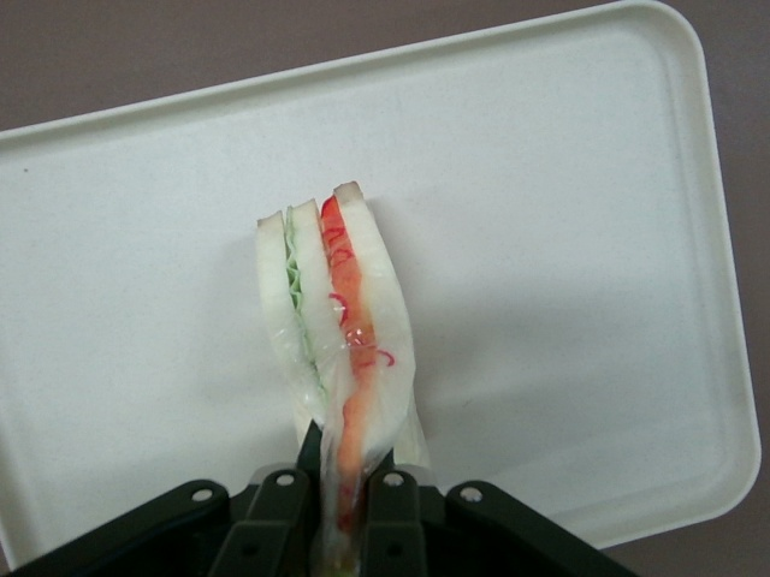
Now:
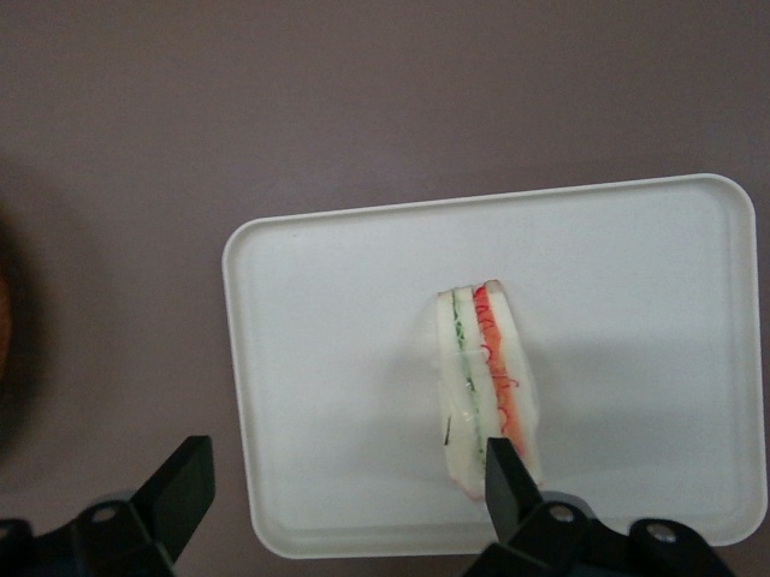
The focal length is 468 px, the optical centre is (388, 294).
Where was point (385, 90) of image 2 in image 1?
out of view
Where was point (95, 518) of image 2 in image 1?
on the gripper
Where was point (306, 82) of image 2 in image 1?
out of view
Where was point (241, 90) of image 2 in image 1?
out of view
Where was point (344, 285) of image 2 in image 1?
[124, 238]
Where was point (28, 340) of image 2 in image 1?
out of view
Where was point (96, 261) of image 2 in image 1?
out of view
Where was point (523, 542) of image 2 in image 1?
on the gripper
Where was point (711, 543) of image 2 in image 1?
[696, 518]
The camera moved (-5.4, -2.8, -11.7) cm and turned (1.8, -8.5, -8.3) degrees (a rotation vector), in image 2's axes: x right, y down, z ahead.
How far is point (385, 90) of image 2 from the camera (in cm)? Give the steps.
Match in image 1: out of view, so can't triangulate
Depth ≈ 34.5 cm
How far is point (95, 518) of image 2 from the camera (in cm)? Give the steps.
Match in image 1: it moves with the camera, so can't triangulate
Depth ≈ 10.2 cm
